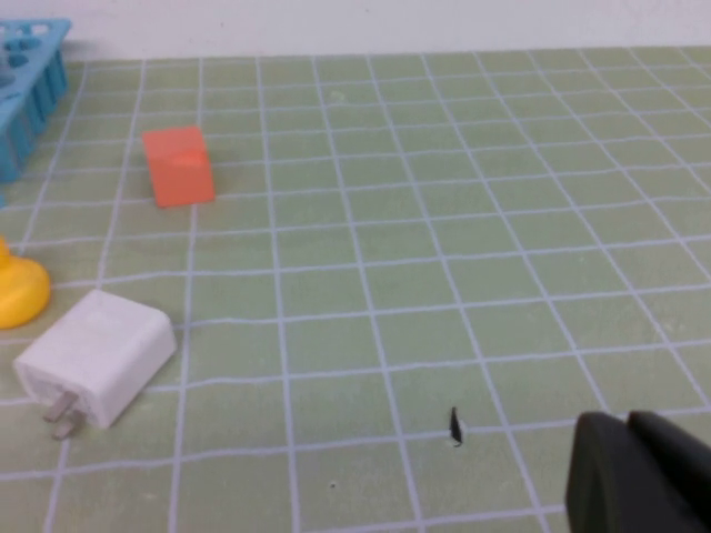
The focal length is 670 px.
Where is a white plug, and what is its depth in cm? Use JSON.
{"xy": [87, 366], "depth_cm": 29.5}
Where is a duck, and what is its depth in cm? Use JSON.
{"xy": [26, 285], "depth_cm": 34.8}
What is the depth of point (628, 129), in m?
0.526
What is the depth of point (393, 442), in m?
0.302
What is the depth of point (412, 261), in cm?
39.9
